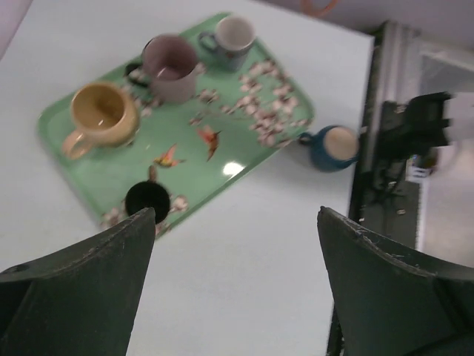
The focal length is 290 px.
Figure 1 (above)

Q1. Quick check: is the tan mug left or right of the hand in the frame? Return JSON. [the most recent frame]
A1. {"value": "left"}

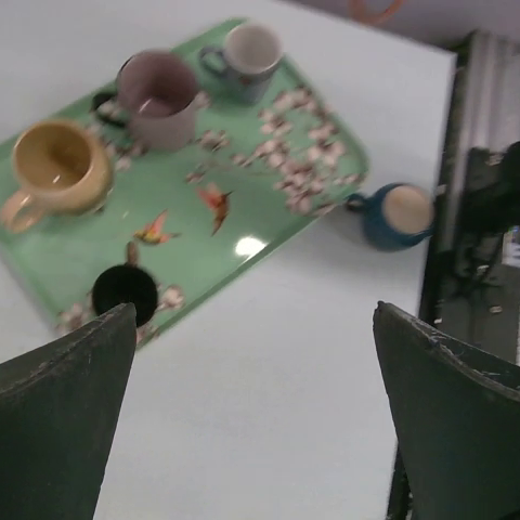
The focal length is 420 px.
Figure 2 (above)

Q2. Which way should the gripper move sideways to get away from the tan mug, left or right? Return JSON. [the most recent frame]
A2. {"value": "right"}

